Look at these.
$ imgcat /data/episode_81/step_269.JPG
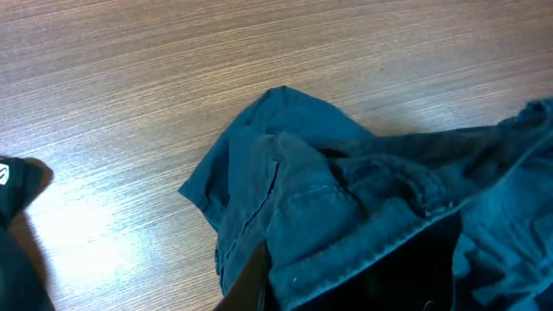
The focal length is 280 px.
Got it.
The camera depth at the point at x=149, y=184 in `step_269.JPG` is 290 millimetres.
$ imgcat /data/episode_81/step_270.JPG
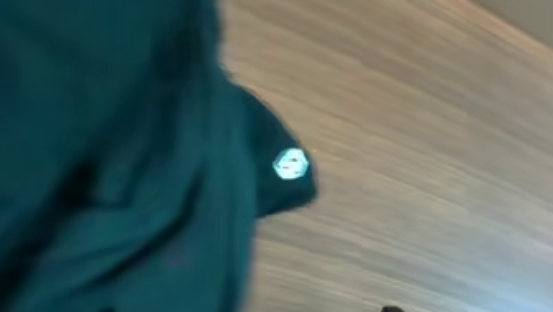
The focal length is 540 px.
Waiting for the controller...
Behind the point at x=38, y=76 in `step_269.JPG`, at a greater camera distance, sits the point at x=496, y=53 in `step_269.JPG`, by 73 millimetres.
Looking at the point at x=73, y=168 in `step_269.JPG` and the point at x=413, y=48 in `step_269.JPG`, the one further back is the point at x=413, y=48 in `step_269.JPG`.
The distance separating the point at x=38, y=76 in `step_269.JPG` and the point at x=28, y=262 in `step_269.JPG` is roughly 187 millimetres.
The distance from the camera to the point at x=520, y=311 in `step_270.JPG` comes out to 400 millimetres.
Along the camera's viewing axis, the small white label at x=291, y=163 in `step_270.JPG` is 325 millimetres out.
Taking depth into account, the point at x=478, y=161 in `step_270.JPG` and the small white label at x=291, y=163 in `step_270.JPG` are 166 millimetres apart.
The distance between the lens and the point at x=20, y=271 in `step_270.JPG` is 209 millimetres.
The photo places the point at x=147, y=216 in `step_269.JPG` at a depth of 286 millimetres.
